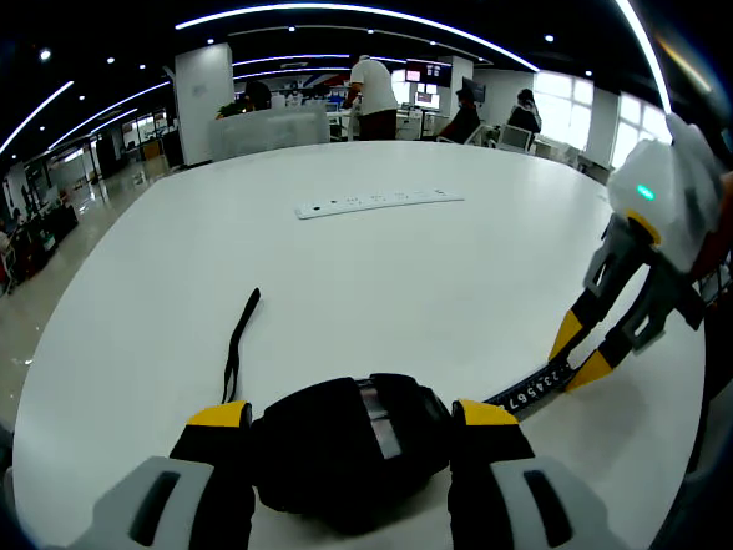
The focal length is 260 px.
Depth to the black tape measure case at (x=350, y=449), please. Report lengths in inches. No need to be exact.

3 inches

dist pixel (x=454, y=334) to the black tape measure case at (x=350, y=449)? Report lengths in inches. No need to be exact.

6 inches

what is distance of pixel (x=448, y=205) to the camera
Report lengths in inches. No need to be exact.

17 inches

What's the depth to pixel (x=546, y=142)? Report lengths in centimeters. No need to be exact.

388 centimeters

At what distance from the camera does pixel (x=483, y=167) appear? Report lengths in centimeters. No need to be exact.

70 centimeters

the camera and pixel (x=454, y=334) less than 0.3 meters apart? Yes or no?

yes

